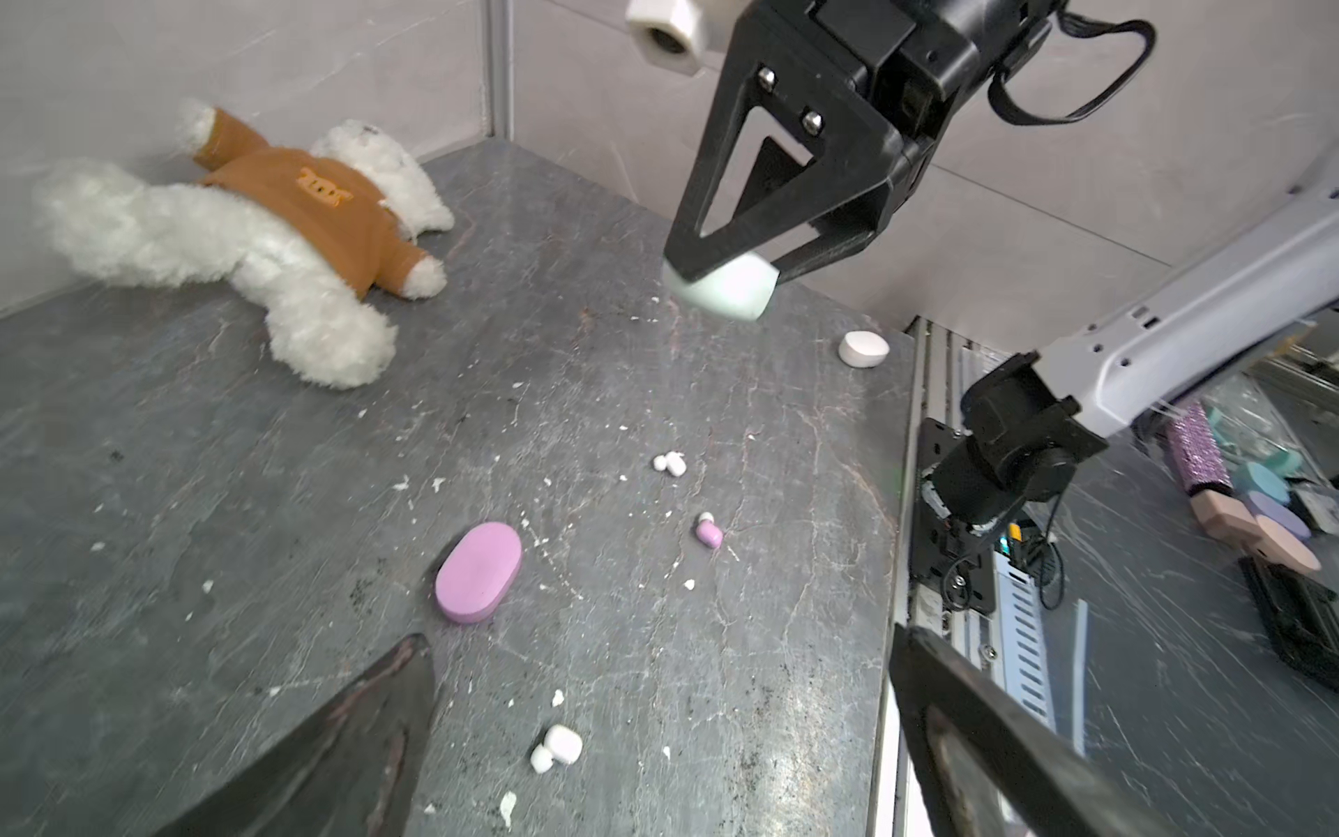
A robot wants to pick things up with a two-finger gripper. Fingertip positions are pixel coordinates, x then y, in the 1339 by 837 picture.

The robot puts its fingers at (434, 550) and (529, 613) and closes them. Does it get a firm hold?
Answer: Yes

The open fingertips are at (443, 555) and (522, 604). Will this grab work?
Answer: Yes

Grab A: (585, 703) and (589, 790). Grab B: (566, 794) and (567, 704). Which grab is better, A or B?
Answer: B

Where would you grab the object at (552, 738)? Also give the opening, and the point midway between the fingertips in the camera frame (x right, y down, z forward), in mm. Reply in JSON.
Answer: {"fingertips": [[552, 706], [558, 795]], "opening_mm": 40, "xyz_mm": [-65, 188, 267]}

